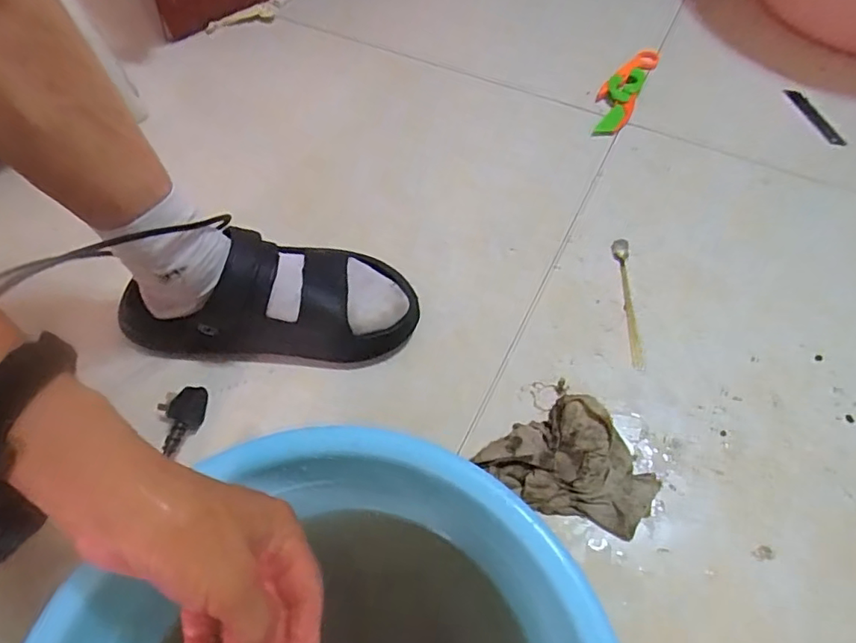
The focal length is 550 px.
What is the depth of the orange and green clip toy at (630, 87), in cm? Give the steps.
Edges: (644, 49), (599, 135)
Actual span ≈ 13.1 cm
Apparent span = √((644 − 599)² + (135 − 49)²) = 97 px
Distance from the camera = focal length × actual span ÷ apparent span = 550 × 13.1 ÷ 97 = 74.3 cm
